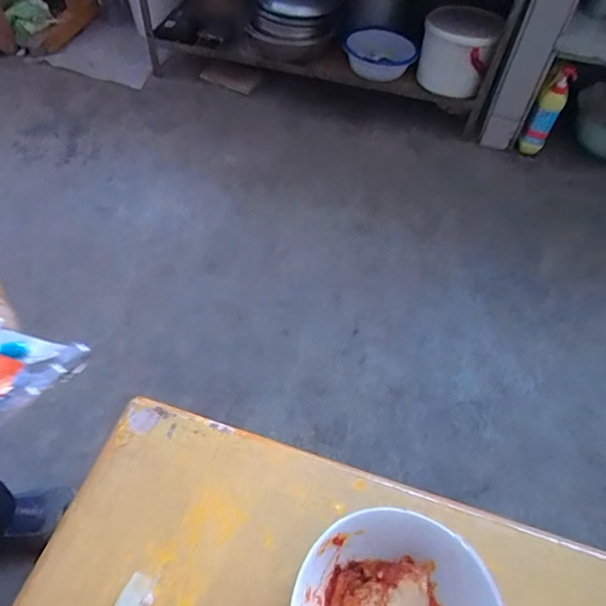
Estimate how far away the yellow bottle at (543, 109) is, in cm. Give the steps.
Endpoints: (568, 63), (526, 155)
Real size: about 27.0 cm
Size in pixels = sqrt((568 - 526)^2 + (155 - 63)^2) = 101 px
Focal length: about 480 px
Depth = focal length * real size / size in pixels = 480 * 27.0 / 101 = 128.3 cm
